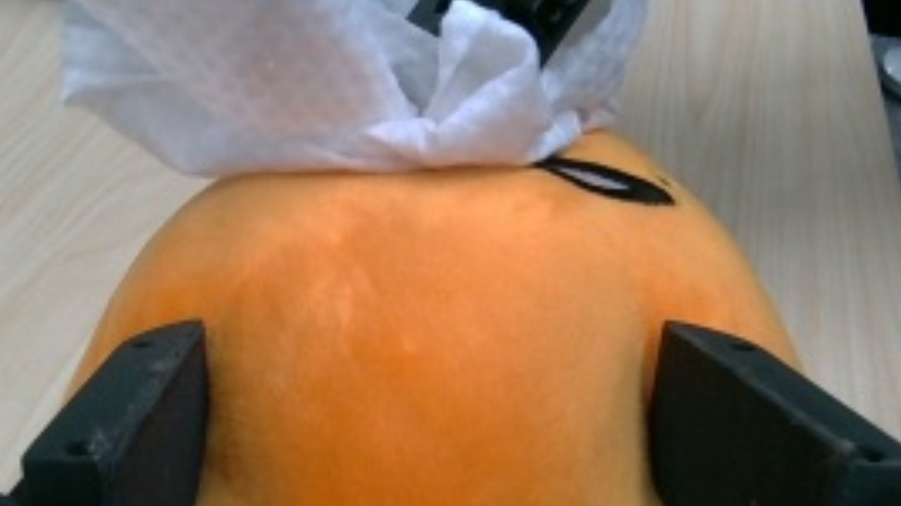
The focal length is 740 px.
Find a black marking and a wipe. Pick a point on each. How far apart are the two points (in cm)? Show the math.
Black marking: at (602, 177), depth ≈ 10.4 cm
Wipe: at (329, 55), depth ≈ 10.1 cm
Gap across the image ≈ 4.2 cm
Depth gap = 10.4 - 10.1 = 0.3 cm
Total distance = √(gap across the image² + depth gap²) = √(4.2² + 0.3²) = 4.2 cm
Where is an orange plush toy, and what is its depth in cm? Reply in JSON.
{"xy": [413, 477], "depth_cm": 8.3}
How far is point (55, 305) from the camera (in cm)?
21.6
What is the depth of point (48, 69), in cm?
29.9
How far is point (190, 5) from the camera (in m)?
0.096
